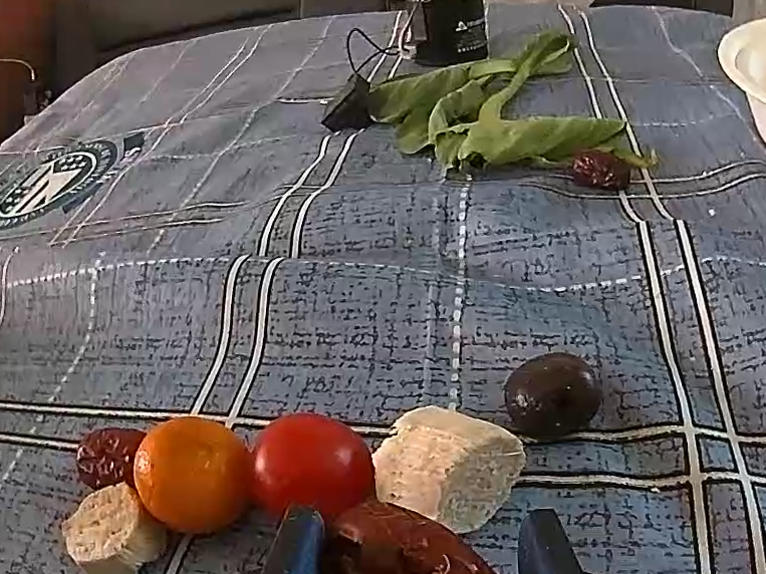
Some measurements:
What's the minimum gripper opening that fits around the dark round fruit at (551, 397) (mm)? Digits only.
Answer: 27
Between the large red date at (395, 570) and the white chunk at (445, 466), which is further from where the shot was taken?
Answer: white chunk
How far is the dark round fruit at (551, 397) to the large red date at (395, 570) (mm)? Digits only.
Answer: 75
